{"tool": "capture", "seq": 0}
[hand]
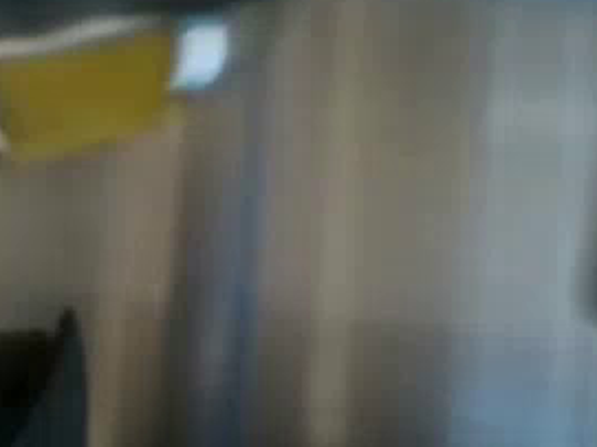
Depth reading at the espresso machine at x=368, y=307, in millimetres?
In this image, the depth of the espresso machine at x=368, y=307 is roughly 211 mm.

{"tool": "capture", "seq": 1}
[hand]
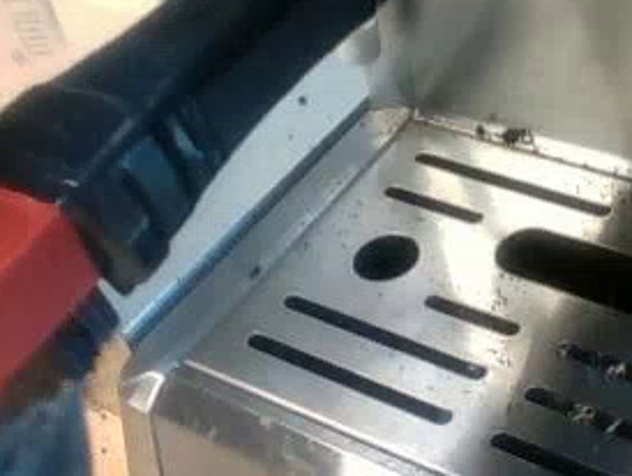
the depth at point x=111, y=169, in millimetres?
Seen from the camera, point x=111, y=169 lies at a depth of 216 mm.

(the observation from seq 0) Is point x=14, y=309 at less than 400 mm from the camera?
Yes

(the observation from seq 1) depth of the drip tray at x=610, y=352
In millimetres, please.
Measured from the camera, the drip tray at x=610, y=352 is 343 mm away.

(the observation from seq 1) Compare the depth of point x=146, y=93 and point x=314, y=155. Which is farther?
Of the pair point x=146, y=93 and point x=314, y=155, the one farther out is point x=314, y=155.

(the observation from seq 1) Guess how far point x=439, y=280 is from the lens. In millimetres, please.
The distance between the lens and point x=439, y=280 is 379 mm.

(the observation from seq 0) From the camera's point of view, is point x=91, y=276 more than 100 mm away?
Yes

